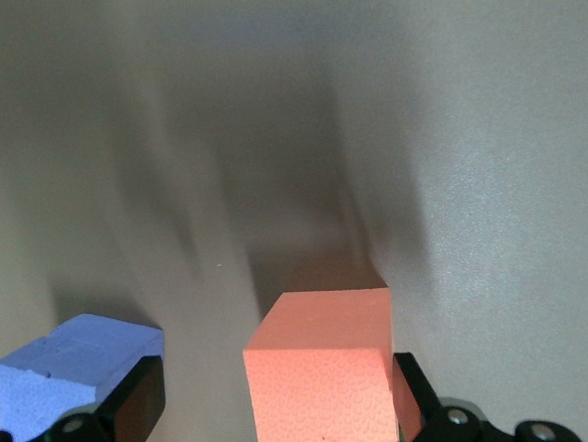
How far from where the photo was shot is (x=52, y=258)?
0.807 ft

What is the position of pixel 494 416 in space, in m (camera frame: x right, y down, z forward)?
(0.106, 0.103, 0.202)

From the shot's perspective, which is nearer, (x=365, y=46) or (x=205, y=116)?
(x=365, y=46)

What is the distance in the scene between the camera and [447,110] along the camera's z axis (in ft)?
0.578

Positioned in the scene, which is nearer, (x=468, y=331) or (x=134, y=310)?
(x=468, y=331)

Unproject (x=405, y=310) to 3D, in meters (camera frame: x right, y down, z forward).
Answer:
(0.058, 0.047, 0.201)

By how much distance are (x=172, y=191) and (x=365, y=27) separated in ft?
0.428

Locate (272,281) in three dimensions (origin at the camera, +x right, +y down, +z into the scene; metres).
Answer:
(-0.011, 0.033, 0.214)

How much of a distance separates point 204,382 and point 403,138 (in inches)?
7.19

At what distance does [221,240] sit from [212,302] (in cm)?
3.8

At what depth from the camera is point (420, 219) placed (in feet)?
0.621

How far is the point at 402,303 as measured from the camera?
0.658 feet

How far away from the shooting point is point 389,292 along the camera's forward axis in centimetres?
19.6

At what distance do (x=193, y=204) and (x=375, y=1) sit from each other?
0.136 m

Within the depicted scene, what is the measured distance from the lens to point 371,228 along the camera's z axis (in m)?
0.196

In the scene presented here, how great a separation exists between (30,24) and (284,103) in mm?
151

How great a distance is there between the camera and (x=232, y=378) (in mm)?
234

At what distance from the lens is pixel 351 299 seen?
19.3 cm

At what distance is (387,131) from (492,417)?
160mm

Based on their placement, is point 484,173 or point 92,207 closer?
point 484,173

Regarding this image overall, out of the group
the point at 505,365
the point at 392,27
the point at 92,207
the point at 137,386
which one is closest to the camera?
the point at 137,386

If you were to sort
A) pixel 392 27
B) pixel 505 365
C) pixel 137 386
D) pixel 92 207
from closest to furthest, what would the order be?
pixel 137 386
pixel 392 27
pixel 505 365
pixel 92 207

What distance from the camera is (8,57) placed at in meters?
0.224
